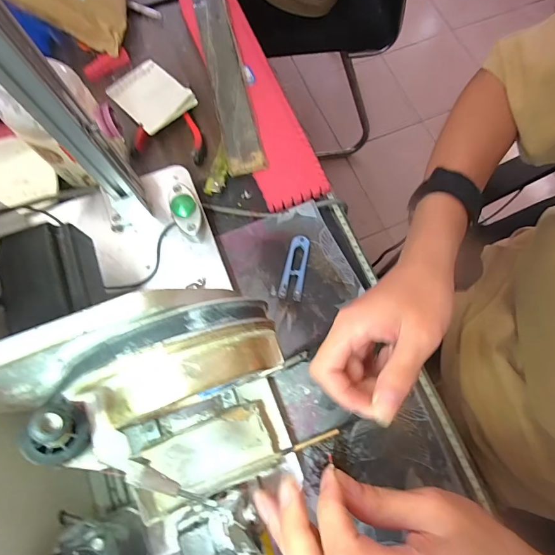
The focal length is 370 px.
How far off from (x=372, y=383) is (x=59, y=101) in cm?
28.2

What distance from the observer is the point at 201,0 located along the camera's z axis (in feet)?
1.570

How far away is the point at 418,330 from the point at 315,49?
2.575 ft

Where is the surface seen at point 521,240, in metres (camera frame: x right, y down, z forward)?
(0.329, -0.050, 0.486)

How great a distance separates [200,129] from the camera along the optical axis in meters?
0.447

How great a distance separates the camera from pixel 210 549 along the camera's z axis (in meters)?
0.225

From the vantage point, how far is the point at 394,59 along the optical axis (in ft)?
4.357

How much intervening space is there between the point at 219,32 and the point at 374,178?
0.831 metres

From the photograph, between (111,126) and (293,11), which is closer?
(111,126)

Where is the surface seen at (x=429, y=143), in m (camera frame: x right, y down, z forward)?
(0.515, -0.456, 1.232)

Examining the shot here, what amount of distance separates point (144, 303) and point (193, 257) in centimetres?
21.0

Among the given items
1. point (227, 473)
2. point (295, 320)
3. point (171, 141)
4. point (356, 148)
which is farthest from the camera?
point (356, 148)

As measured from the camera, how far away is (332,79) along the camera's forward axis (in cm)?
123.1

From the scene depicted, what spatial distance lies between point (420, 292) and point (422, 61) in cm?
142.9

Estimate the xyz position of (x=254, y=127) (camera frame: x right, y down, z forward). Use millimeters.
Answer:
(-26, -174, 431)

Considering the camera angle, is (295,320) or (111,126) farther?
(295,320)

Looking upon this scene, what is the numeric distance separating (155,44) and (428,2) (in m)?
1.295

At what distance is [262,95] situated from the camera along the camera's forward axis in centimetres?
44.9

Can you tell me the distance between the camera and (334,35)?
78.0 centimetres

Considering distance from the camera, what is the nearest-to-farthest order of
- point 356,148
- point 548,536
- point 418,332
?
1. point 418,332
2. point 548,536
3. point 356,148

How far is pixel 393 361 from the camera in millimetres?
232

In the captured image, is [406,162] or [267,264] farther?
[406,162]

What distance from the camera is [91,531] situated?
0.248 meters
